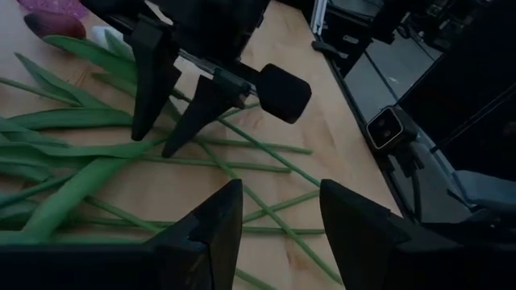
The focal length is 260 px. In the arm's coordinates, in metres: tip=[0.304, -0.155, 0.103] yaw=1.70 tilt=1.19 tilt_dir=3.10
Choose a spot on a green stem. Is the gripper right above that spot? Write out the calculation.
Green stem: at (228, 170)
Going straight down, the gripper lands at: (213, 278)
Gap right in the image ≈ -0.002 m
Gap up in the image ≈ 0.088 m
Image right, in the arm's axes = (cos(yaw), sin(yaw)) = (cos(1.70), sin(1.70)) = (-0.129, 0.992)
Image up, in the arm's axes = (-sin(yaw), cos(yaw)) = (-0.992, -0.129)
Move = gap right * image right + gap up * image up = -0.002 * (-0.129, 0.992) + 0.088 * (-0.992, -0.129) = (-0.087, -0.013) m
Goal = tip + move = (0.304, -0.155) + (-0.087, -0.013) = (0.217, -0.168) m
Length of the move = sqrt((-0.087)^2 + (-0.013)^2) = 0.088 m
Lined up (within 0.02 m)? 0.088 >= 0.02, so no
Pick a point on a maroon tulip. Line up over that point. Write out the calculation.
Maroon tulip: at (47, 23)
Going straight down, the gripper lands at: (213, 278)
Gap right in the image ≈ -0.192 m
Gap up in the image ≈ 0.180 m
Image right, in the arm's axes = (cos(yaw), sin(yaw)) = (cos(1.70), sin(1.70)) = (-0.129, 0.992)
Image up, in the arm's axes = (-sin(yaw), cos(yaw)) = (-0.992, -0.129)
Move = gap right * image right + gap up * image up = -0.192 * (-0.129, 0.992) + 0.180 * (-0.992, -0.129) = (-0.154, -0.214) m
Goal = tip + move = (0.304, -0.155) + (-0.154, -0.214) = (0.150, -0.369) m
Length of the move = sqrt((-0.154)^2 + (-0.214)^2) = 0.264 m
Already lined up (within 0.02 m)? 0.264 >= 0.02, so no
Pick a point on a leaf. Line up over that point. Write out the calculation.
Leaf: at (74, 118)
Going straight down, the gripper lands at: (213, 278)
Gap right in the image ≈ -0.136 m
Gap up in the image ≈ 0.104 m
Image right, in the arm's axes = (cos(yaw), sin(yaw)) = (cos(1.70), sin(1.70)) = (-0.129, 0.992)
Image up, in the arm's axes = (-sin(yaw), cos(yaw)) = (-0.992, -0.129)
Move = gap right * image right + gap up * image up = -0.136 * (-0.129, 0.992) + 0.104 * (-0.992, -0.129) = (-0.086, -0.148) m
Goal = tip + move = (0.304, -0.155) + (-0.086, -0.148) = (0.218, -0.303) m
Length of the move = sqrt((-0.086)^2 + (-0.148)^2) = 0.171 m
Already lined up (within 0.02 m)? 0.171 >= 0.02, so no
